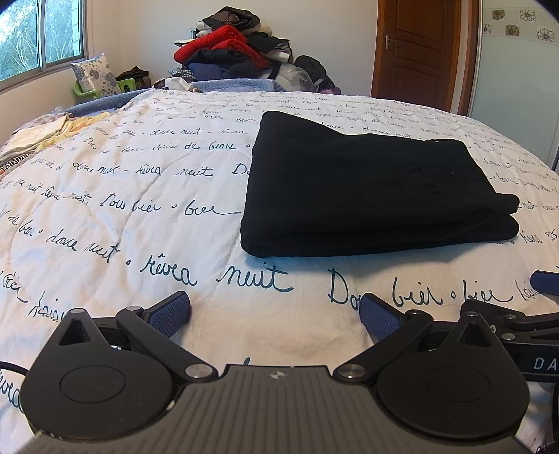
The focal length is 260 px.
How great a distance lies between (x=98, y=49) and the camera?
153.1cm

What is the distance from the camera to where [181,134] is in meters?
0.359

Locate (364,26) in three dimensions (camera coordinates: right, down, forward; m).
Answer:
(0.781, -1.862, 1.685)

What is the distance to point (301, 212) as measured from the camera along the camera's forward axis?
0.546ft

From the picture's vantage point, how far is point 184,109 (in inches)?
19.97

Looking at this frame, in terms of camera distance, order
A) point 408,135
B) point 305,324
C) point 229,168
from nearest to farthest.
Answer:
point 305,324
point 229,168
point 408,135

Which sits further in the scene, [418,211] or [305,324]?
[418,211]

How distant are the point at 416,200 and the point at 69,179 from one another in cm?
39.4

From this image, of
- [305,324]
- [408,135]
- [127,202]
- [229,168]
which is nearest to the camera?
[305,324]

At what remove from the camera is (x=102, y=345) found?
6.3 cm

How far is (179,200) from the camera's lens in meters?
0.224

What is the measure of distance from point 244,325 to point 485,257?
20.3cm

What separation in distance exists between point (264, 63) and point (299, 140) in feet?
6.446

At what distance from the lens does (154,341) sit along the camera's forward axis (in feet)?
0.240

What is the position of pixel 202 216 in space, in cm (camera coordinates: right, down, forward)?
(-6.1, -1.4, 20.7)

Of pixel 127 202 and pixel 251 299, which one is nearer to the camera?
pixel 251 299

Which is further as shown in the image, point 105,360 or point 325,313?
point 325,313

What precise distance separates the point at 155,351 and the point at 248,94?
0.716m

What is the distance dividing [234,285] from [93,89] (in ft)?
7.686

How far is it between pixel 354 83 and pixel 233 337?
8.303ft

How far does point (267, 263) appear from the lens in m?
0.169

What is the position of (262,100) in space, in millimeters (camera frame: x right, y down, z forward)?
(-34, -316, 559)

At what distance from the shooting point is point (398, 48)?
1.701m
